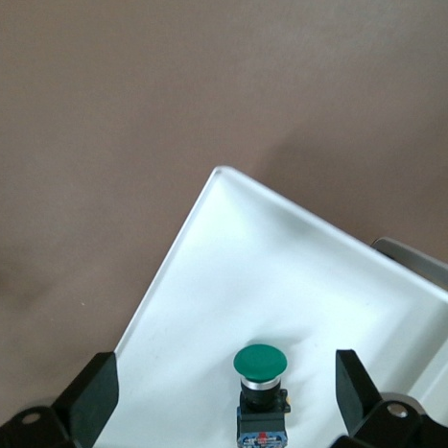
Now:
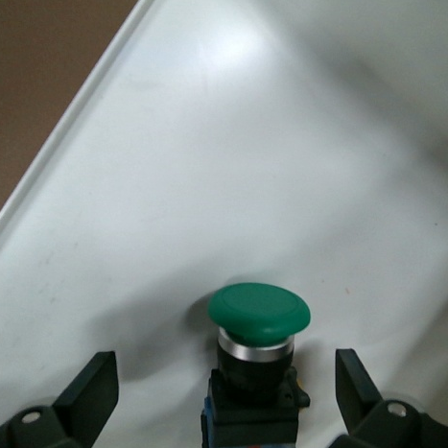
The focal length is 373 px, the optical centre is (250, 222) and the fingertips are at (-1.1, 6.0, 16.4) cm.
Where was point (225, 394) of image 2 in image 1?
[245, 405]
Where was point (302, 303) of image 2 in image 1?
[287, 355]
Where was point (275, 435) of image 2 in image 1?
[274, 426]
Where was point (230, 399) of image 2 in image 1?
[248, 408]
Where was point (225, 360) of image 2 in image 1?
[245, 389]
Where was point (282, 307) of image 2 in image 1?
[273, 359]
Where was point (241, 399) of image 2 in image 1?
[254, 408]
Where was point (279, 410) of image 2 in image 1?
[275, 413]
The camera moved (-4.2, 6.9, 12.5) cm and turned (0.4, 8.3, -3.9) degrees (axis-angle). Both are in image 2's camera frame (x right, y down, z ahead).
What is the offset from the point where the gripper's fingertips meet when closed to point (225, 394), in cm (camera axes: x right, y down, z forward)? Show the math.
Match in image 1: (245, 405)
Lens distortion: small
With the camera's turn undone = (245, 405) rotated by (-0.4, -8.3, 3.9) degrees = (178, 408)
Disparity in x = 178 - 225 = -47 px
Pixels from centre = 178 - 250 = -72 px
Depth = (focal length * move right - pixels from centre * move ahead) / disparity = (373 * (-4.2) - (-72) * 12.5) / (-47) = (-1566.6 - (-900)) / (-47) = -666.6 / (-47) = 14.2 cm
Right of the camera = (x - centre x) * depth / focal length = (225 - 250) * 14.2 / 373 = -1.0 cm
Down from the camera = (y - centre y) * depth / focal length = (394 - 222) * 14.2 / 373 = 6.5 cm
Offset = (right, down, depth) - fingertips = (-1.0, 6.5, 14.2) - (-1.1, 6.0, 16.4) = (0.1, 0.5, -2.2) cm
If I closed now, would that point be between the fingertips? yes
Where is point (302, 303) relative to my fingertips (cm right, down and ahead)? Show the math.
Match in image 1: (287, 355)
Lens distortion: small
With the camera's turn undone = (287, 355) rotated by (-0.4, -8.3, 3.9) degrees = (224, 358)
Disparity in x = 224 - 302 = -78 px
Pixels from centre = 224 - 250 = -26 px
Depth = (focal length * move right - pixels from centre * move ahead) / disparity = (373 * (-4.2) - (-26) * 12.5) / (-78) = (-1566.6 - (-325)) / (-78) = -1241.6 / (-78) = 15.9 cm
Right of the camera = (x - centre x) * depth / focal length = (302 - 250) * 15.9 / 373 = 2.2 cm
Down from the camera = (y - centre y) * depth / focal length = (303 - 222) * 15.9 / 373 = 3.5 cm
Offset = (right, down, depth) - fingertips = (2.2, 3.5, 15.9) - (-1.1, 6.0, 16.4) = (3.3, -2.5, -0.5) cm
If I closed now, would that point be between the fingertips? no
